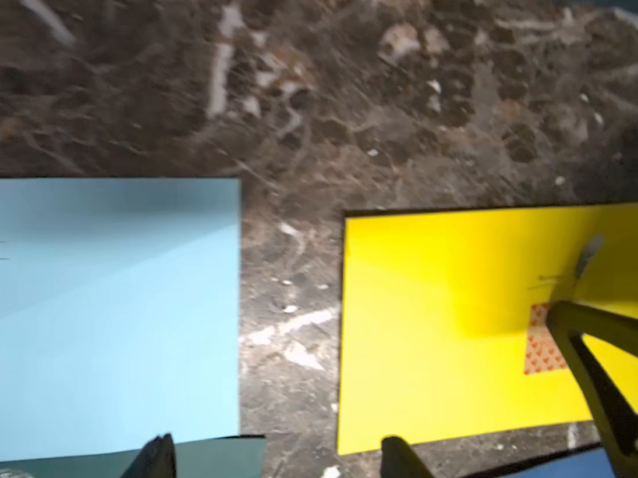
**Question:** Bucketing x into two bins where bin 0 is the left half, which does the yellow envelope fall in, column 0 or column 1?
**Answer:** column 1

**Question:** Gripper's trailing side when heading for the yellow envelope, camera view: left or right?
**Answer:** left

